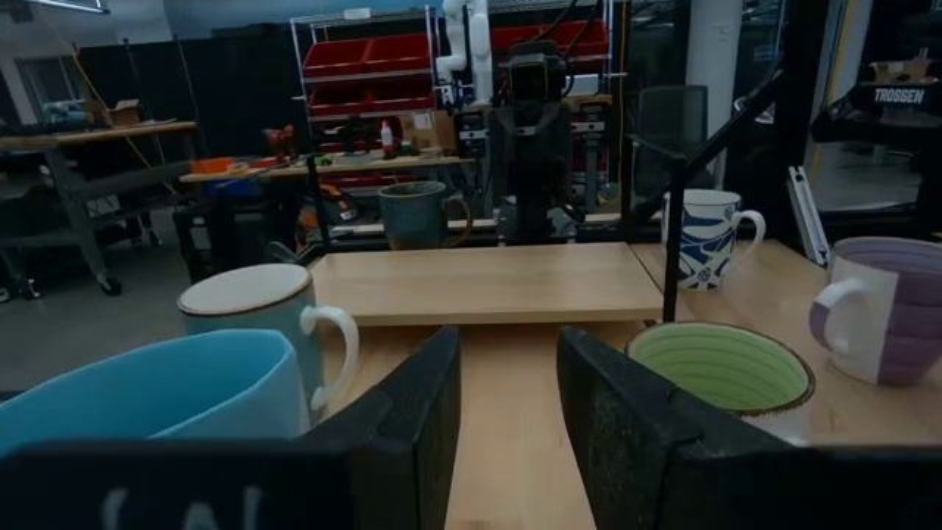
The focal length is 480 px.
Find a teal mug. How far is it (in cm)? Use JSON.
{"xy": [256, 296], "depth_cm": 33.6}
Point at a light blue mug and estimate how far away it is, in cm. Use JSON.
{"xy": [208, 384], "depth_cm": 18.0}
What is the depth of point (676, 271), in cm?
41.7
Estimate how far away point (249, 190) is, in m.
3.04
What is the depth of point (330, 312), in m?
0.35
